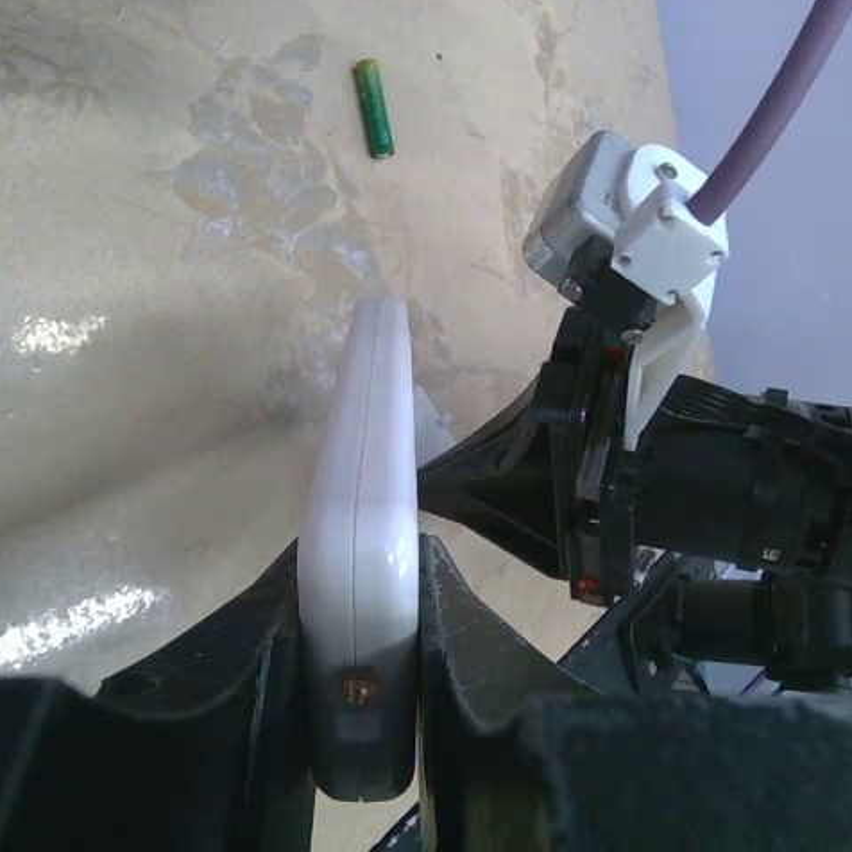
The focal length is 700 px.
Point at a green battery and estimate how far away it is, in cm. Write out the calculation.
Pixel: (382, 145)
Edges: (364, 59), (383, 156)
Span in pixels = sqrt((383 - 364)^2 + (156 - 59)^2) = 99 px
Real span ≈ 4.4 cm
Distance = focal length * real span / span in pixels = 700 * 4.4 / 99 = 31.1 cm
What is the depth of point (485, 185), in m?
0.401
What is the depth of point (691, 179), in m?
0.184
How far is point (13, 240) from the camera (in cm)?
19.5
